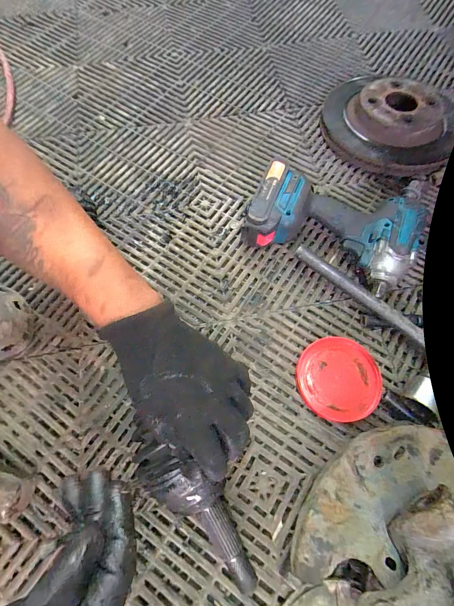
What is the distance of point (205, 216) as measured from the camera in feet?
1.55

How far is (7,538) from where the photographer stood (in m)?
0.32

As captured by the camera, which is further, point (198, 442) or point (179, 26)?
point (179, 26)

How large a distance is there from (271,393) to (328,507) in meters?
0.14

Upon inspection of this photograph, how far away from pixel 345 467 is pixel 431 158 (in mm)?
475

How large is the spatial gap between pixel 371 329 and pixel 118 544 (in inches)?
14.27

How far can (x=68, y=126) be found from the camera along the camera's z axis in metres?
0.54

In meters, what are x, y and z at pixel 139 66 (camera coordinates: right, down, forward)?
(-0.175, -0.473, 0.596)

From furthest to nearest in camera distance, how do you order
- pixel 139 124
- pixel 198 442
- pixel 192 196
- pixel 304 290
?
pixel 139 124 → pixel 192 196 → pixel 304 290 → pixel 198 442

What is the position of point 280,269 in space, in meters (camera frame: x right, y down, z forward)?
(0.079, -0.050, 0.443)

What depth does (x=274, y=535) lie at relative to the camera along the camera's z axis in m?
0.32

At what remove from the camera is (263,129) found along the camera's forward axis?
543 mm

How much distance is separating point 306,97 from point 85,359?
1.966 feet

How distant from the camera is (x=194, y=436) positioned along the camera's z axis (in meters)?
0.23

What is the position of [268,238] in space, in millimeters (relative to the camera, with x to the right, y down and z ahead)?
(58, -91, 420)

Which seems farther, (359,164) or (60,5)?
(60,5)

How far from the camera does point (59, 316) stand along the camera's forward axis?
0.42 m

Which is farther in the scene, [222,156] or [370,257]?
[222,156]

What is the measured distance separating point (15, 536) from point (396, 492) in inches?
15.26

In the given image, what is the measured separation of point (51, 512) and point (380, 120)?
2.300 feet

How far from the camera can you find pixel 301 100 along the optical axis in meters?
0.56

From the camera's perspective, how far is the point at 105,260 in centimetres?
24.7

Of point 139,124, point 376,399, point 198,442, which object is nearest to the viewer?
point 198,442
